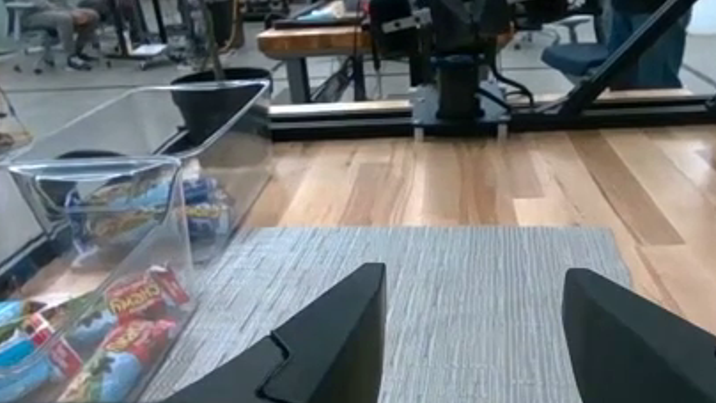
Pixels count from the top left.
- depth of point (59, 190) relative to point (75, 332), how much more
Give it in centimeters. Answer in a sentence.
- My estimate is 11.1cm.
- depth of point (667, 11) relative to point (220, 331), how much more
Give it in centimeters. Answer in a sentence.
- My estimate is 23.0cm.
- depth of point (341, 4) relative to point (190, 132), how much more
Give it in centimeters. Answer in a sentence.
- My estimate is 144.9cm.
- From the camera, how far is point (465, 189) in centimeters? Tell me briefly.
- 58.5cm or so.
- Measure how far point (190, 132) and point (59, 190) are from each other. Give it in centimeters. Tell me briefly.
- Approximately 25.7cm.
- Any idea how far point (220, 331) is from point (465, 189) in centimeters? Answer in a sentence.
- The distance is about 28.6cm.
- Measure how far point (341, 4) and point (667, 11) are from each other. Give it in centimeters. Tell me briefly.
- About 166.3cm.
